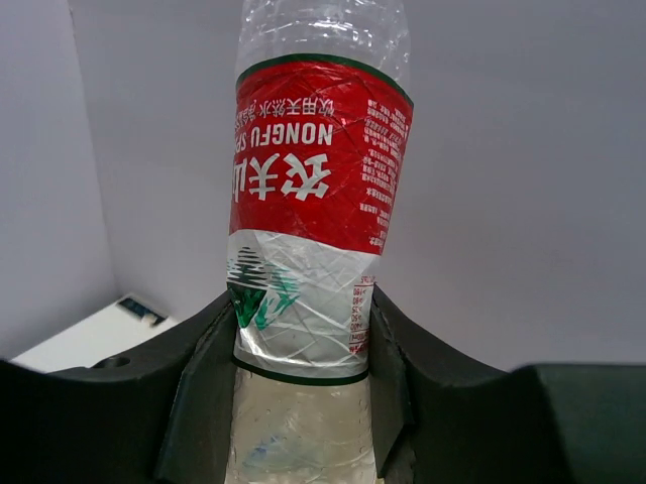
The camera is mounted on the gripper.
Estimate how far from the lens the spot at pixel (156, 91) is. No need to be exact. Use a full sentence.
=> The distance from the camera to the spot at pixel (156, 91) is 55 cm.
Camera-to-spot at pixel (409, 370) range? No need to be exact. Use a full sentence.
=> Seen from the camera, the spot at pixel (409, 370) lies at a depth of 7 cm.
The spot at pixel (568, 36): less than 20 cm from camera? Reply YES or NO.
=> NO
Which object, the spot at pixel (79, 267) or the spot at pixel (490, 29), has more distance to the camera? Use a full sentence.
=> Seen from the camera, of the spot at pixel (79, 267) and the spot at pixel (490, 29) the further one is the spot at pixel (79, 267).
